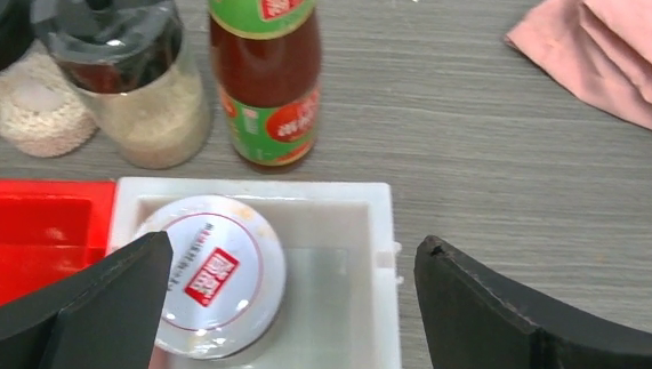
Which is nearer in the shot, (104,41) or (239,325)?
(239,325)

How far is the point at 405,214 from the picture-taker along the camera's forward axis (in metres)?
0.299

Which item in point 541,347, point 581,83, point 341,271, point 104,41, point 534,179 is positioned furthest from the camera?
point 581,83

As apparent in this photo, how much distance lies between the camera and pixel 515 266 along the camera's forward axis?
0.954 feet

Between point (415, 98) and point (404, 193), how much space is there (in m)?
0.068

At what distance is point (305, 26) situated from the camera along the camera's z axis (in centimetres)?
19.6

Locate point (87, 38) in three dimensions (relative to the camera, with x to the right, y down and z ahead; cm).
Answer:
(-10.1, -6.2, 20.3)

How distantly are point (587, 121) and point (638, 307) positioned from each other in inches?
4.67

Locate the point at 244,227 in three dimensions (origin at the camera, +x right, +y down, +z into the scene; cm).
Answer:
(-3.1, 1.7, 18.8)

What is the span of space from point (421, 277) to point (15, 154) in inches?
10.82

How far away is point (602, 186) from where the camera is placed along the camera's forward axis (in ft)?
1.025

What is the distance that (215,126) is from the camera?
31.3cm

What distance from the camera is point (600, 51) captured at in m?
0.323

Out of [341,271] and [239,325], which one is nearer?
[239,325]

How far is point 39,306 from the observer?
0.284ft

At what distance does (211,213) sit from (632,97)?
0.281 meters

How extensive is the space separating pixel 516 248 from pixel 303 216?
140 millimetres

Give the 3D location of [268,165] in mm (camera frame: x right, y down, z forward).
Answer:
(-34, -11, 286)

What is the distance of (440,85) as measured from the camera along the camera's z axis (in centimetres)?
33.4

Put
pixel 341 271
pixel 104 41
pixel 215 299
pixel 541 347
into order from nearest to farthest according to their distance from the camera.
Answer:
pixel 541 347
pixel 215 299
pixel 104 41
pixel 341 271

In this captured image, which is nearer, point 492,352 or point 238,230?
point 492,352

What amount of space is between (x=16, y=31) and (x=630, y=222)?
34.8cm

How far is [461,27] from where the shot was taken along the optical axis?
0.353 metres
